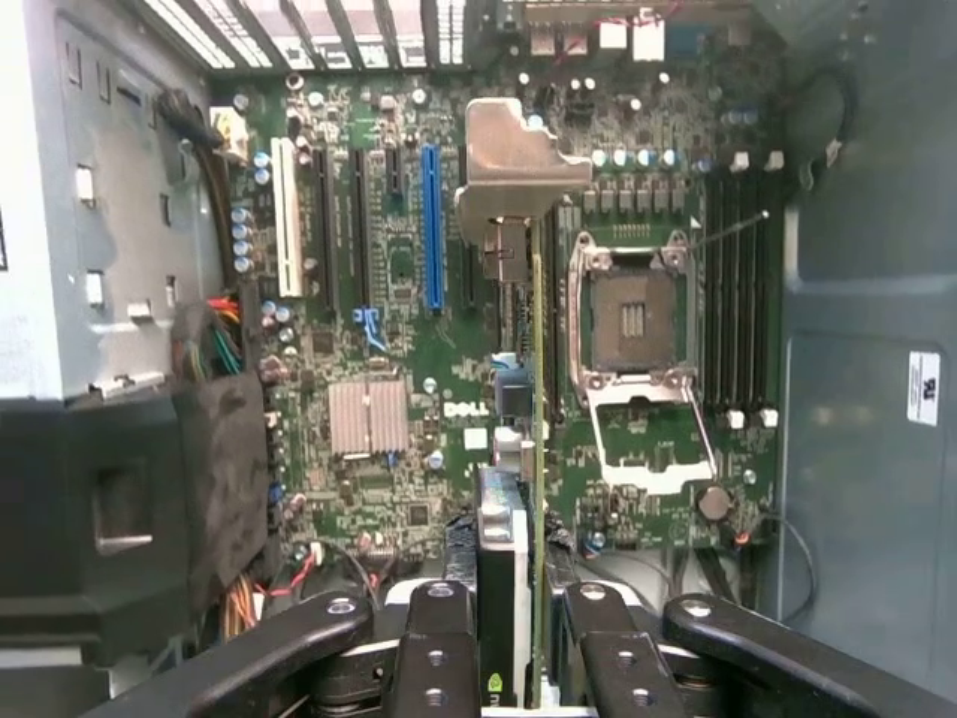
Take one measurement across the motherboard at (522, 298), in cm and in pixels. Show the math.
Actual span ≈ 30.5 cm
Endpoints: (260, 317), (781, 280)
Apparent span = √((781 − 260)² + (317 − 280)²) = 522 px
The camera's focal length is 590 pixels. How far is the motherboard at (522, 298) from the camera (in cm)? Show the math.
Distance from the camera = focal length × actual span / apparent span = 590 × 30.5 / 522 = 34.5 cm
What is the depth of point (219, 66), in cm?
31.1
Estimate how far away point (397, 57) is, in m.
0.311
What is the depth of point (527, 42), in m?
0.319
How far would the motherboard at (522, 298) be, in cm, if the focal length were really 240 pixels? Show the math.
Distance from the camera = focal length × actual span / apparent span = 240 × 30.5 / 522 = 14.0 cm
